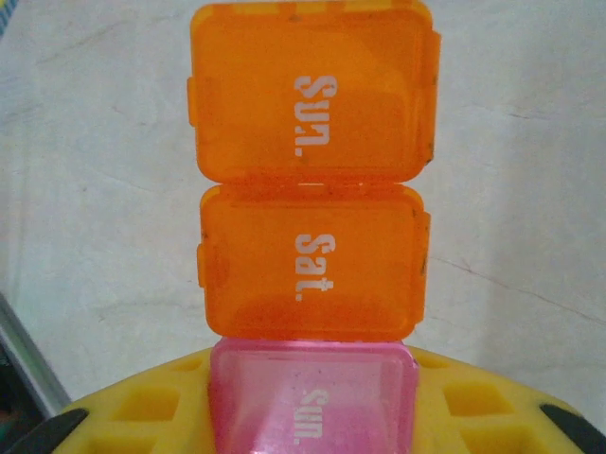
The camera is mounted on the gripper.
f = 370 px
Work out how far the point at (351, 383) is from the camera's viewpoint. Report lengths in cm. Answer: 7
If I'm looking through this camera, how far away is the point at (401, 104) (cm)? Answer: 6
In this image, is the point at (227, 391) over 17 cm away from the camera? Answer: no
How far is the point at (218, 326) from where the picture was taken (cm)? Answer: 7
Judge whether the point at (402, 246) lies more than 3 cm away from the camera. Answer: yes
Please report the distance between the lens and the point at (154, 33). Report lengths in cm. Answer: 31
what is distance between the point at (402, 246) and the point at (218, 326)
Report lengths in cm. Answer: 4
